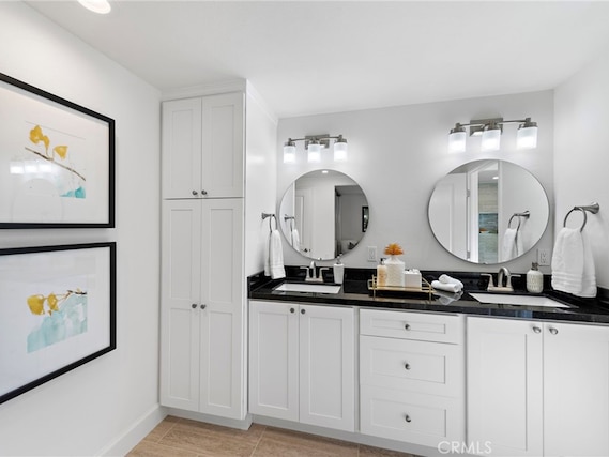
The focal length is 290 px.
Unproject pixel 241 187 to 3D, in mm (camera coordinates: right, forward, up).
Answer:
(-426, 1968, 274)

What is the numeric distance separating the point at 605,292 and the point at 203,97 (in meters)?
2.74

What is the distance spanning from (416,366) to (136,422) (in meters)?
1.83

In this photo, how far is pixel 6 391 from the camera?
1.18 metres

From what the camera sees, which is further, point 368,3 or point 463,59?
point 463,59

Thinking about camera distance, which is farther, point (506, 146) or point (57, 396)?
point (506, 146)

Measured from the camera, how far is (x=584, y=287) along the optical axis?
5.64ft

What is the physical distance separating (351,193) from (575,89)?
159 cm

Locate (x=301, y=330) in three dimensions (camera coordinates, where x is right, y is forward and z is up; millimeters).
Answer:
(-23, 1950, -676)

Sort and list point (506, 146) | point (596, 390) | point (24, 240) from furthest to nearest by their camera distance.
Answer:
point (506, 146)
point (596, 390)
point (24, 240)

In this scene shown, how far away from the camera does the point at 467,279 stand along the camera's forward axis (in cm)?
227

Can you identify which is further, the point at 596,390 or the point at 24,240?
the point at 596,390

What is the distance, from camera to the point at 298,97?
226cm

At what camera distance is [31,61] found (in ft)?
4.35

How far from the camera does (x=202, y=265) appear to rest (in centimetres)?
203

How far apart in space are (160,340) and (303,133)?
2.03m

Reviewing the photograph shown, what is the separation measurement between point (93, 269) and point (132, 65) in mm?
1256

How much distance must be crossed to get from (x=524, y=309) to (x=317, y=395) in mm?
1336

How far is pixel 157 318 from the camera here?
210cm

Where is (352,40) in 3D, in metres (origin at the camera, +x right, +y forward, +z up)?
(0.25, 1.56, 1.00)

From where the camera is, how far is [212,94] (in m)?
2.03

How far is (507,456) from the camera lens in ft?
5.46

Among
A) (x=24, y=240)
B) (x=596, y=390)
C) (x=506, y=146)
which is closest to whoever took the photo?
(x=24, y=240)
